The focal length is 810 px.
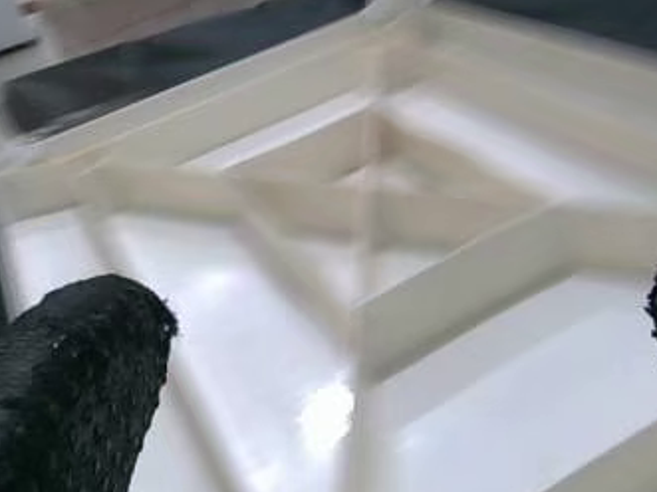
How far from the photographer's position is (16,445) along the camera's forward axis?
0.066 meters

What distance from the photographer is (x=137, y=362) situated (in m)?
0.093

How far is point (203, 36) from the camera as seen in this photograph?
84.2cm

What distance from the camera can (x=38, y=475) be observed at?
0.068 metres
